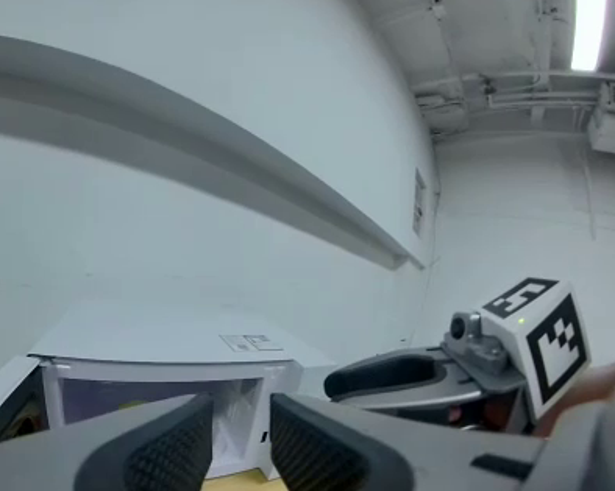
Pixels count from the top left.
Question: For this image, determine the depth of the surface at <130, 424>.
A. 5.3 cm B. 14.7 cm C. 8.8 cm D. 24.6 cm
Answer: A. 5.3 cm

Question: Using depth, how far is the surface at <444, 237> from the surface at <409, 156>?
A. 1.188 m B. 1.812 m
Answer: A. 1.188 m

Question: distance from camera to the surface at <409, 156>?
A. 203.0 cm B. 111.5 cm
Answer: A. 203.0 cm

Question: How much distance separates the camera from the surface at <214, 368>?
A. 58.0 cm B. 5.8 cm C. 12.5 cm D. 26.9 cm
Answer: D. 26.9 cm

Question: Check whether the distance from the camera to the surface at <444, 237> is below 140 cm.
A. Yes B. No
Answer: B. No

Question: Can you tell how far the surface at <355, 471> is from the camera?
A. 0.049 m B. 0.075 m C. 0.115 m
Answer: A. 0.049 m

